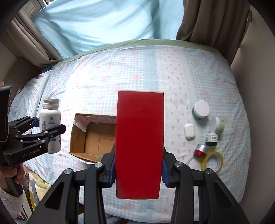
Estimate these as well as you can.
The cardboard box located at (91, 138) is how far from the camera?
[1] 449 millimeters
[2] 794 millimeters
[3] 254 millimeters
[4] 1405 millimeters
1
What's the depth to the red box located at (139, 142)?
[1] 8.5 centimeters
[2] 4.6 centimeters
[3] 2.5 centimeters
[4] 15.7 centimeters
1
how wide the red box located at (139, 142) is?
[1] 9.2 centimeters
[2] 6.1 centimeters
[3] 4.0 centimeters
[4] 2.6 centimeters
3
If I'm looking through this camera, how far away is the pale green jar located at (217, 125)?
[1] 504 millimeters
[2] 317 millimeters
2
